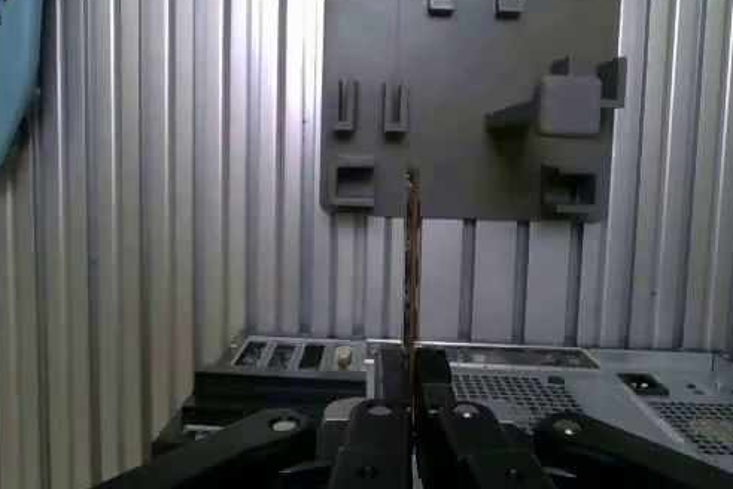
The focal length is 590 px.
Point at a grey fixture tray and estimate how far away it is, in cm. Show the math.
Position in the image: (473, 69)
Opposite edges: (325, 55), (624, 66)
Size in the image = sqrt((624 - 325)^2 + (66 - 55)^2) = 299 px
True size ≈ 19.8 cm
Distance from the camera = focal length * true size / size in the image = 590 * 19.8 / 299 = 39.1 cm
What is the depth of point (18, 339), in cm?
44.1
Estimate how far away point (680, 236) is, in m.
0.425
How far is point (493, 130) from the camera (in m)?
0.415
